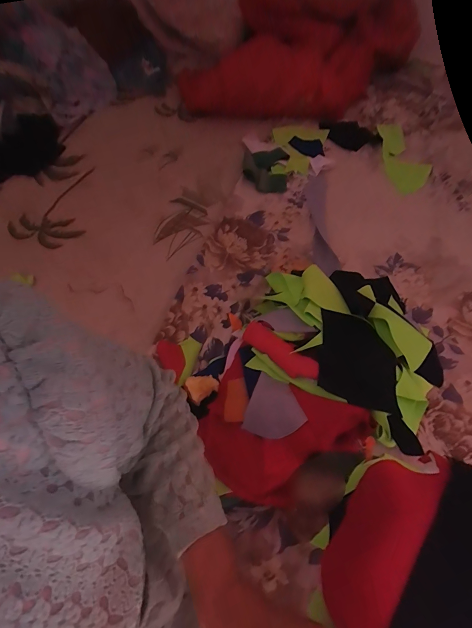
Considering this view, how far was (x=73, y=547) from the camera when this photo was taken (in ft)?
0.607

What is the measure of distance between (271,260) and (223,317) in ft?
0.574

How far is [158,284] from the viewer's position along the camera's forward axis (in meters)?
0.671

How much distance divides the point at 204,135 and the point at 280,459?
0.776 meters

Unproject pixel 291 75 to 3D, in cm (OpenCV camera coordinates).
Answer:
(15.4, -66.2, 87.7)

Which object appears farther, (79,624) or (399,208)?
(399,208)

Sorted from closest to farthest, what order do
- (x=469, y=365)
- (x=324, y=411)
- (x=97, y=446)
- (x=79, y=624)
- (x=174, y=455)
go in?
(x=97, y=446), (x=79, y=624), (x=174, y=455), (x=324, y=411), (x=469, y=365)

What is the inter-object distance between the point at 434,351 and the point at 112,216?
733 millimetres

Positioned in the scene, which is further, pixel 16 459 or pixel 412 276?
pixel 412 276

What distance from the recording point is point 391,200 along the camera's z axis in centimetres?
81.5

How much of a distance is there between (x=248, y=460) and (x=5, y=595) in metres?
0.363

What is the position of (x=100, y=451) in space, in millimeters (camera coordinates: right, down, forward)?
(-77, 78, 179)

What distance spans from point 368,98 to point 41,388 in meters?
1.203

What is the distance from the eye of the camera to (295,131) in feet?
2.966

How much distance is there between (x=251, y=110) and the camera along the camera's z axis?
0.853m

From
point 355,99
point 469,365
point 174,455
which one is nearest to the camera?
point 174,455

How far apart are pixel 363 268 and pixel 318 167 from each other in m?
0.297

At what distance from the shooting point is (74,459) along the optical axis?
0.561ft

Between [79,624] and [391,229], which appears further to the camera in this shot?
[391,229]

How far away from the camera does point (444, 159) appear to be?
900 millimetres

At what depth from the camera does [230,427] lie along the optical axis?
511mm

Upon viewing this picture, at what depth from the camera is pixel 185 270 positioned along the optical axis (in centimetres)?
68.8

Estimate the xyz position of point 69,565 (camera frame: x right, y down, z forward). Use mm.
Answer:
(-100, 152, 191)
